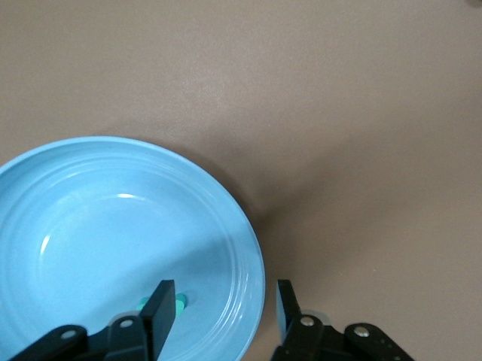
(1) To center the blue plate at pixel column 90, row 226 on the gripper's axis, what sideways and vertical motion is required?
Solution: left by 3.7 inches; up by 1.2 inches
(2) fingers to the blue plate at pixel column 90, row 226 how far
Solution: 4.1 inches
